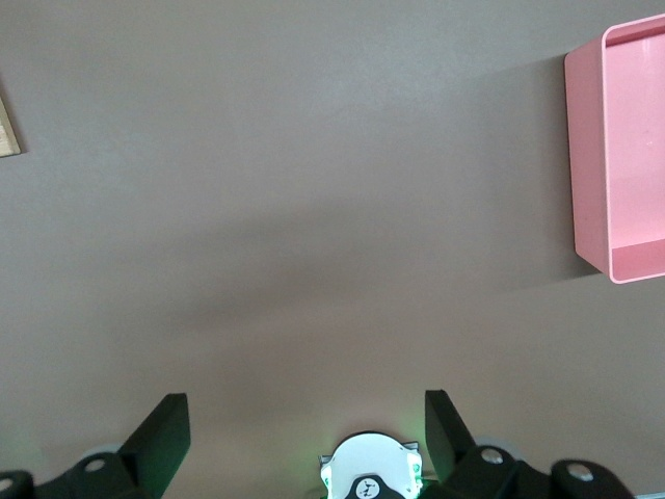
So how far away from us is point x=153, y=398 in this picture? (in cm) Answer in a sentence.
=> I'd say 72.4 centimetres.
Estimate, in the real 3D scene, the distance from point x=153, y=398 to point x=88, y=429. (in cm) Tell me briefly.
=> Close to 15.0 centimetres.
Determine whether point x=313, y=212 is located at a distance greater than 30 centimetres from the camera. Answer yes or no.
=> Yes
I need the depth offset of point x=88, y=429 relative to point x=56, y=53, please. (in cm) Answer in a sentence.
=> Point x=88, y=429 sits 17.8 centimetres further back.
